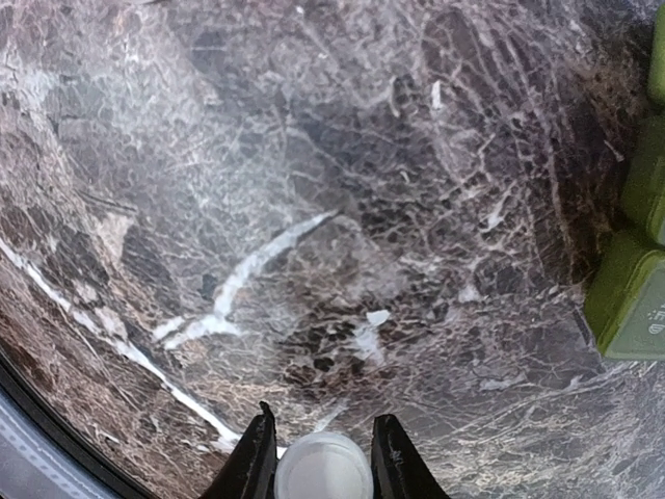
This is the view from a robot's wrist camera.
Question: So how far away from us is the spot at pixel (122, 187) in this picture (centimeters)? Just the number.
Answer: 8.5

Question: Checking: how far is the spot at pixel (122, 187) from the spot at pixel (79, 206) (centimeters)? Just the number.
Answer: 1.9

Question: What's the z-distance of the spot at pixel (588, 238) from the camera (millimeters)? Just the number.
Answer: 77

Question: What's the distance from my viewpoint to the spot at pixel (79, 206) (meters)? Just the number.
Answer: 0.089

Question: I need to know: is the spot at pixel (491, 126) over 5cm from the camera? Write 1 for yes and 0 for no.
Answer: 1

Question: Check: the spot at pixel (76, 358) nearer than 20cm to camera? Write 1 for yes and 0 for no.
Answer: 1

